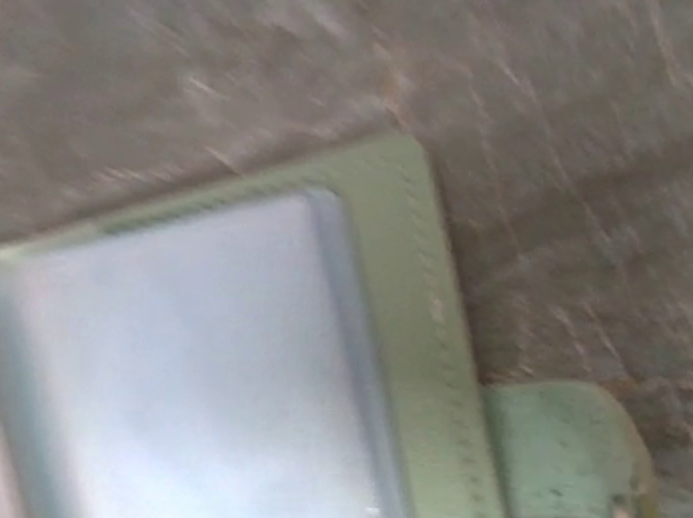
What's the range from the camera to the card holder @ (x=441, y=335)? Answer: 13 centimetres
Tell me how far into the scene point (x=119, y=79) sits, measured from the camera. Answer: 14 centimetres
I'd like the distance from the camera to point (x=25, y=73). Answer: 14 centimetres
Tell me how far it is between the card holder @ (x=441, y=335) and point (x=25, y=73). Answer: 9 centimetres
